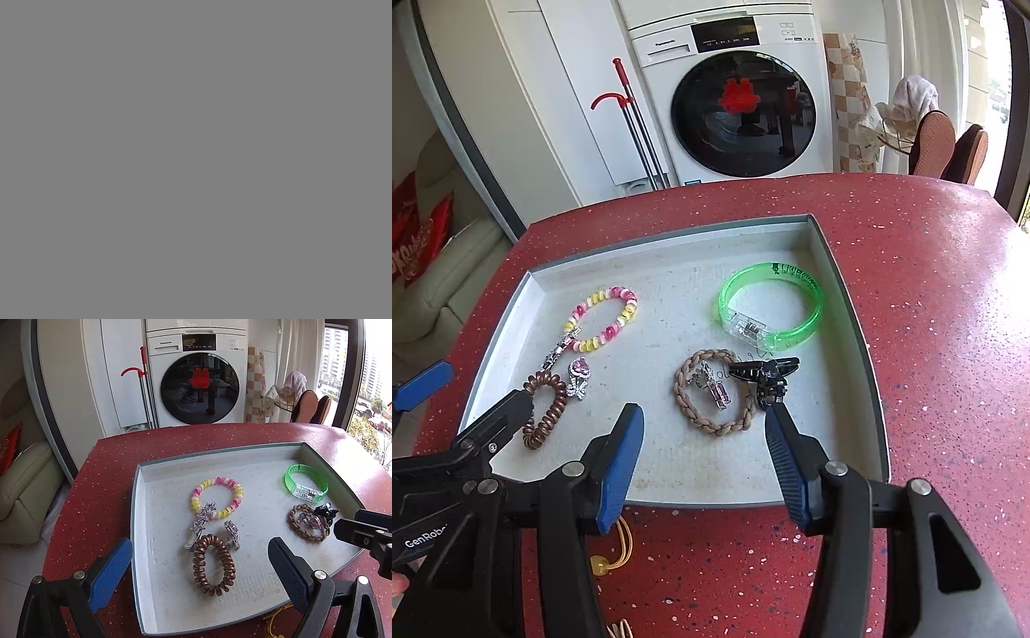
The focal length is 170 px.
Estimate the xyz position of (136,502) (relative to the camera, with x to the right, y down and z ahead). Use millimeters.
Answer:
(-71, 28, 197)

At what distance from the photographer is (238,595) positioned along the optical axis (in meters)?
0.13

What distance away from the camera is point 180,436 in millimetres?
365

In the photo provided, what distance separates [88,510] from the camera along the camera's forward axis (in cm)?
22.5

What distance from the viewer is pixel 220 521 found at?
19.5 centimetres

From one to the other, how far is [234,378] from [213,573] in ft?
3.63

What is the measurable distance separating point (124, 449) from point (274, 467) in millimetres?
295

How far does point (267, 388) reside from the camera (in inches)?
43.47

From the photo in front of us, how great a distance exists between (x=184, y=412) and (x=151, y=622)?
1118 millimetres

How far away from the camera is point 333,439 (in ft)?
1.17

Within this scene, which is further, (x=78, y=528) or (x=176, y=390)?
(x=176, y=390)

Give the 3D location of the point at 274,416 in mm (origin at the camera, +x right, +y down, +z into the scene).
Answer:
(572, -465, 1120)

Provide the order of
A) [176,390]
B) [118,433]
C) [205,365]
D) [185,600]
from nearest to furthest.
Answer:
1. [185,600]
2. [205,365]
3. [176,390]
4. [118,433]

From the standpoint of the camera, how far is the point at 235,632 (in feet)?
0.34

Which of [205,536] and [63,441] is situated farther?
[63,441]

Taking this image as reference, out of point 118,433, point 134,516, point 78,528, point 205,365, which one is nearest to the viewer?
point 134,516

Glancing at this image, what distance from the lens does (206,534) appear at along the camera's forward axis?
0.18m

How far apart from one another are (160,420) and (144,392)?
33.4cm

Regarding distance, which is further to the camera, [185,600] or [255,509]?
[255,509]

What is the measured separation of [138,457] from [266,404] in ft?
2.85

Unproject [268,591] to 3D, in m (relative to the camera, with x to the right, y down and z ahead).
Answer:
(0.070, 0.108, 0.129)

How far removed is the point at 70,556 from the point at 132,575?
125mm

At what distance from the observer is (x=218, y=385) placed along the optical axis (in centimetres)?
96.6
